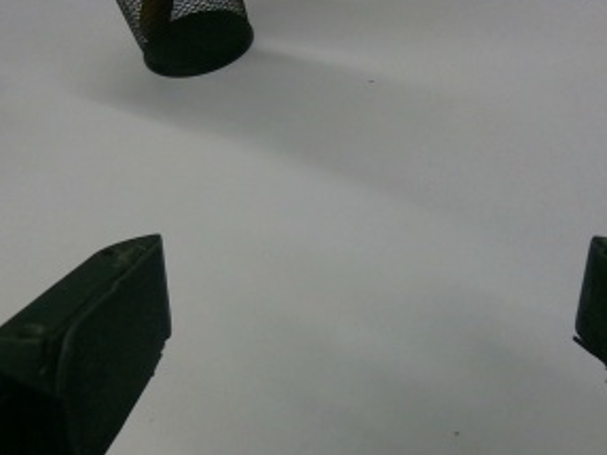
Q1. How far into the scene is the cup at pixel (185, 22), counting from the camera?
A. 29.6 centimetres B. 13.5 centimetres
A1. A.

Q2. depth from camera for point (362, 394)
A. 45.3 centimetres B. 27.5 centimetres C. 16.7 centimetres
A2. C.

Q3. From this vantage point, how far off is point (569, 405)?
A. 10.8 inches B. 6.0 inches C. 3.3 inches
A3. B.

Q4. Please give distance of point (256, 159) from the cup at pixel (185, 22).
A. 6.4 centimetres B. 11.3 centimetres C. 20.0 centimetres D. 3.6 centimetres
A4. B.

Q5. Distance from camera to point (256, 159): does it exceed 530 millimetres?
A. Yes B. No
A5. B.

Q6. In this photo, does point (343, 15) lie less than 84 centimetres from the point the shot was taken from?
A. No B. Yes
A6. B.

